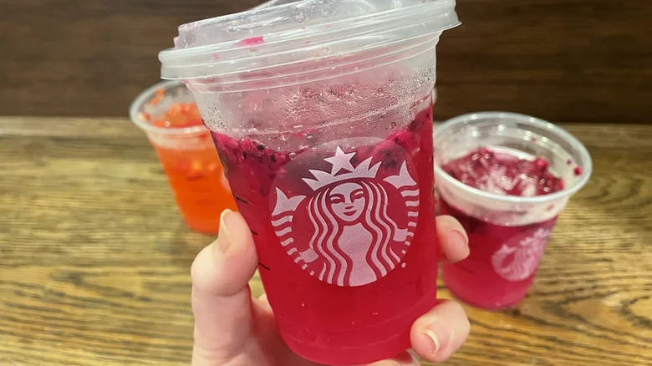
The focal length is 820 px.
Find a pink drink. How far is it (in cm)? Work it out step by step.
Position in the image: (342, 236)
Opposite edges: (317, 130), (369, 358)
Size in pixels = √((369 - 317)² + (358 - 130)²) = 234 px
Physical size ≈ 10.1 cm
Distance from the camera = focal length · physical size / size in pixels = 820 · 10.1 / 234 = 35.4 cm
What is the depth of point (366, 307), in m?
0.365
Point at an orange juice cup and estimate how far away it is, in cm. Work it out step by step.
Position in the image: (185, 153)
Opposite edges: (155, 86), (216, 231)
Size in pixels = √((216 - 155)² + (231 - 86)²) = 157 px
Physical size ≈ 10.7 cm
Distance from the camera = focal length · physical size / size in pixels = 820 · 10.7 / 157 = 55.9 cm
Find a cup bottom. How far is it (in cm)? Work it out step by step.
Position in the image: (479, 296)
Opposite edges: (444, 281), (522, 300)
Size in pixels = √((522 - 444)² + (300 - 281)²) = 80 px
Physical size ≈ 4.8 cm
Distance from the camera = focal length · physical size / size in pixels = 820 · 4.8 / 80 = 49.2 cm
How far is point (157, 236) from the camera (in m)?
0.568
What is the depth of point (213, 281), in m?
0.395
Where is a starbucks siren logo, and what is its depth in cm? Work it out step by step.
Position in the image: (348, 220)
Opposite edges: (280, 241), (417, 198)
Size in pixels = √((417 - 280)² + (241 - 198)²) = 144 px
Physical size ≈ 6.1 cm
Distance from the camera = focal length · physical size / size in pixels = 820 · 6.1 / 144 = 34.7 cm
